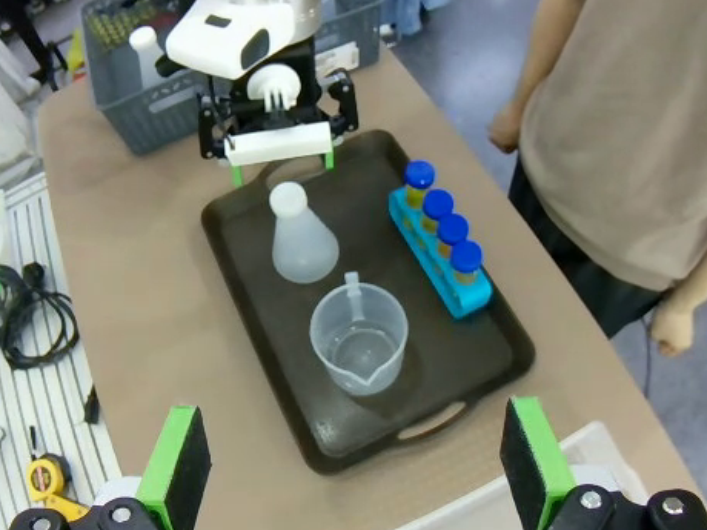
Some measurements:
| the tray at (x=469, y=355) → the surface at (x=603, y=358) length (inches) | 6.6 |
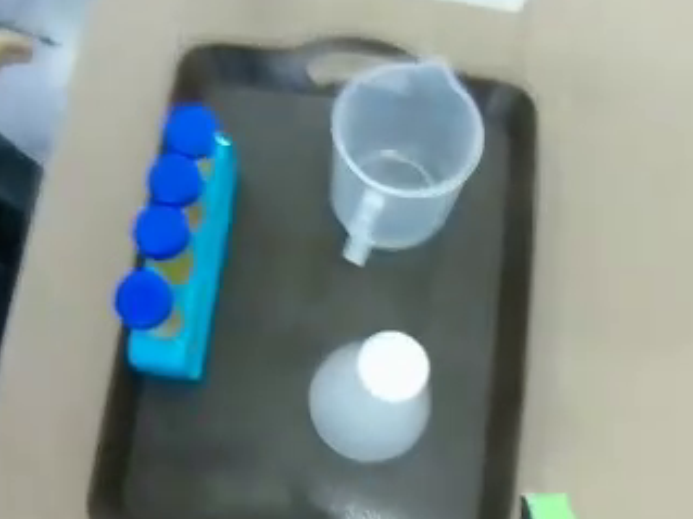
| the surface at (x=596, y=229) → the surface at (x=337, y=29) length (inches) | 10.7 |
